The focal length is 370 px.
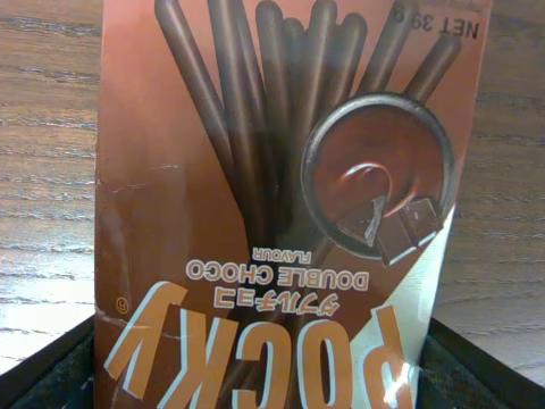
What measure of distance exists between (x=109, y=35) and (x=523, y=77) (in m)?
0.102

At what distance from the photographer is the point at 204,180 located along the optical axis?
6.9 cm

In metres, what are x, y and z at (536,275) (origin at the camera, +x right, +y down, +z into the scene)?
(0.074, 0.020, 0.108)

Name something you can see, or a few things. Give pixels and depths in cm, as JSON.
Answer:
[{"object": "Pocky box", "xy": [277, 170], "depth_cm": 7.1}]

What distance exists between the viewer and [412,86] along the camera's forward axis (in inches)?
2.88

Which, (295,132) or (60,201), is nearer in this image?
(295,132)

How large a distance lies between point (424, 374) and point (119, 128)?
0.261 feet

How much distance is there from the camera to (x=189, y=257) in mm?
70

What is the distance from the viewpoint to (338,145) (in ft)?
0.237

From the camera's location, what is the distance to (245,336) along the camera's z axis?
0.236ft

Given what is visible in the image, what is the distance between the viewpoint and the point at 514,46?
9.9 cm

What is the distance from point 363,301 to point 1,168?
0.095m

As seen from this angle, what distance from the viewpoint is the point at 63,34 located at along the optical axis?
0.088 m

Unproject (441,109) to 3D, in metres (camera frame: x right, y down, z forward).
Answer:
(0.033, -0.019, 0.075)

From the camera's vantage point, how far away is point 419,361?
80mm

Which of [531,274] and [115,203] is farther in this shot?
[531,274]

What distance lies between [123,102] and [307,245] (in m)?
0.044
